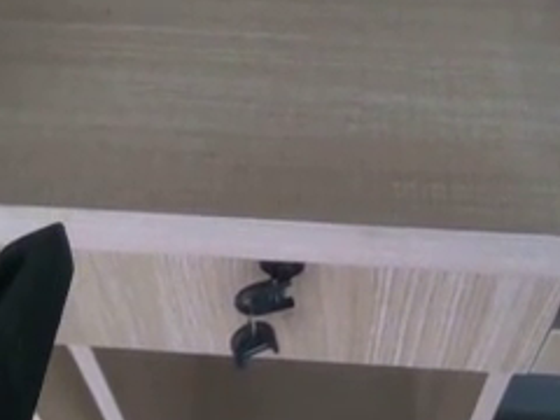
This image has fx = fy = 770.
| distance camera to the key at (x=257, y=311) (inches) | 14 |
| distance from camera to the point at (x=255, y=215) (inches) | 12 |
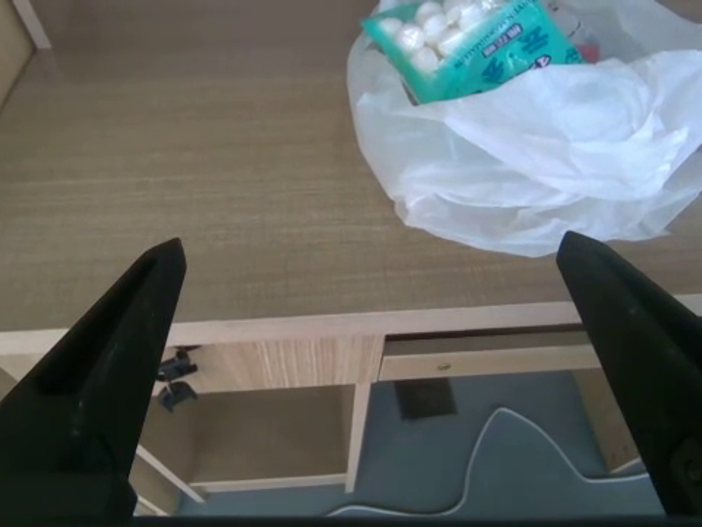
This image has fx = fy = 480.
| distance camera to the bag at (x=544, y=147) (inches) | 9 |
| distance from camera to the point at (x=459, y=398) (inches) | 36 |
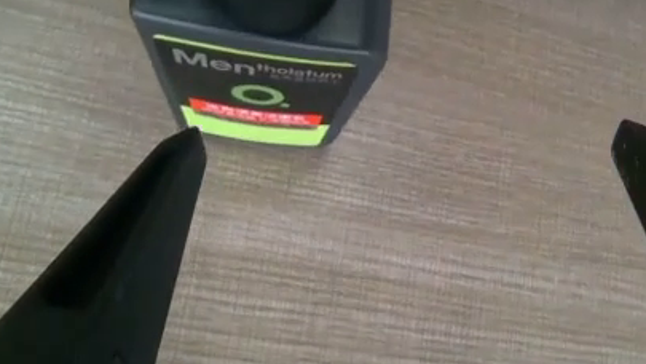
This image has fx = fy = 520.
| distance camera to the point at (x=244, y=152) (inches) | 8 |
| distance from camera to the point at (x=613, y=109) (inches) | 10 |
